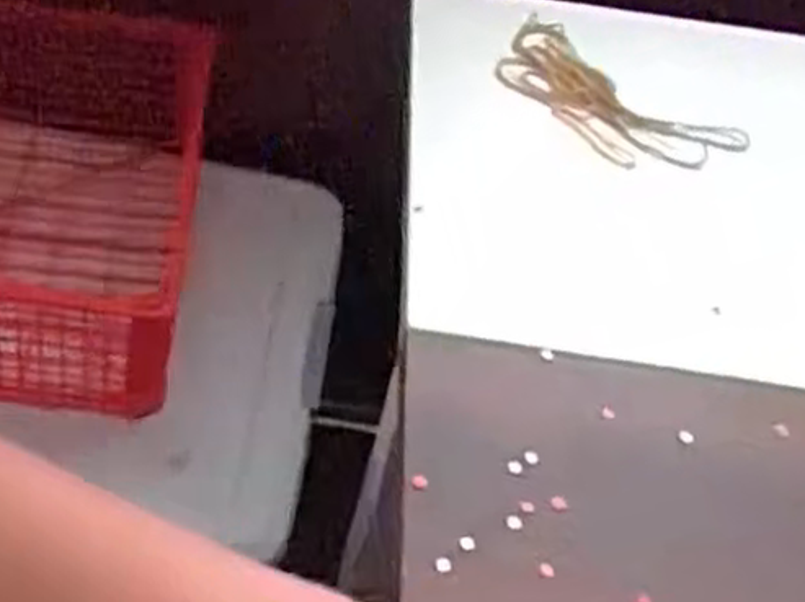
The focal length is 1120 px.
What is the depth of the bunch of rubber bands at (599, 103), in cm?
62.2
